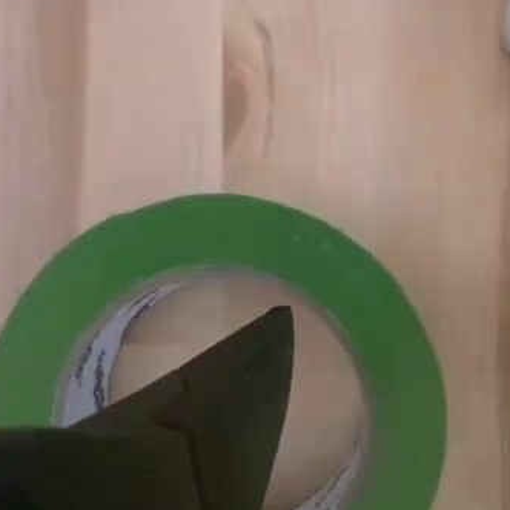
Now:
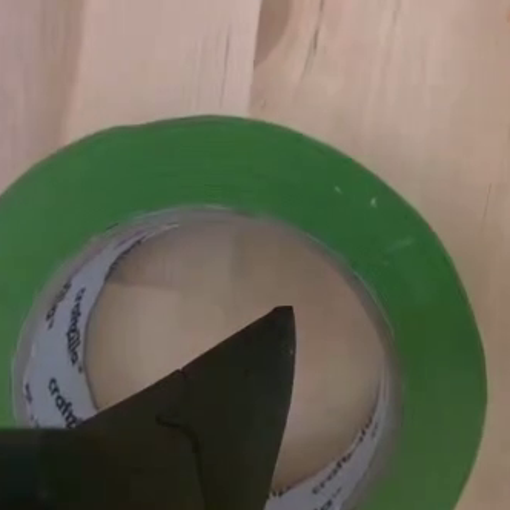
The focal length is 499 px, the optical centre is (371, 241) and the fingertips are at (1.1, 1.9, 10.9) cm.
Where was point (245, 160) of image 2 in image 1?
[219, 227]
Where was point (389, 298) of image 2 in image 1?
[350, 322]
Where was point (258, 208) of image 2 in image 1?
[235, 262]
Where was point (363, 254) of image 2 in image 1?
[324, 288]
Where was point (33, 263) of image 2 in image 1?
[61, 333]
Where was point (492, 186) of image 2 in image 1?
[432, 217]
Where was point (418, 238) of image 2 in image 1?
[369, 269]
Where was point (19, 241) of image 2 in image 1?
[48, 317]
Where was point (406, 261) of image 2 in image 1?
[360, 290]
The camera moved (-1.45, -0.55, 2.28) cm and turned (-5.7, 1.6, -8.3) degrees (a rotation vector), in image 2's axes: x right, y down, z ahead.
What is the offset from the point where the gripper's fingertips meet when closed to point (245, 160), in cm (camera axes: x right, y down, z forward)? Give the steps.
In image 1: (219, 227)
Lens distortion: small
Without the rotation = (219, 227) rotated by (5.7, -1.6, 8.3) degrees = (209, 153)
Parallax in x = 209 - 245 = -36 px
Pixels from centre = 209 - 371 = -162 px
Depth = (focal length · move right - pixels from centre · move ahead) / parallax = (499 · (-1.45) - (-162) · 2.28) / (-36) = (-723.55 - (-369.36)) / (-36) = -354.19 / (-36) = 9.8 cm
Right of the camera = (x - centre x) · depth / focal length = (245 - 371) · 9.8 / 499 = -2.5 cm
Down from the camera = (y - centre y) · depth / focal length = (160 - 241) · 9.8 / 499 = -1.6 cm
Offset = (right, down, depth) - fingertips = (-2.5, -1.6, 9.8) - (1.1, 1.9, 10.9) = (-3.6, -3.5, -1.1) cm
Between the fingers? no
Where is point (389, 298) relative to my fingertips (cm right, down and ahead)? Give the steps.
In image 1: (350, 322)
Lens distortion: small
Without the rotation = (350, 322) rotated by (5.7, -1.6, 8.3) degrees = (329, 267)
Parallax in x = 329 - 389 = -60 px
Pixels from centre = 329 - 371 = -42 px
Depth = (focal length · move right - pixels from centre · move ahead) / parallax = (499 · (-1.45) - (-42) · 2.28) / (-60) = (-723.55 - (-95.76)) / (-60) = -627.79 / (-60) = 10.5 cm
Right of the camera = (x - centre x) · depth / focal length = (389 - 371) · 10.5 / 499 = 0.4 cm
Down from the camera = (y - centre y) · depth / focal length = (298 - 241) · 10.5 / 499 = 1.2 cm
Offset = (right, down, depth) - fingertips = (0.4, 1.2, 10.5) - (1.1, 1.9, 10.9) = (-0.7, -0.7, -0.4) cm
Between the fingers? yes
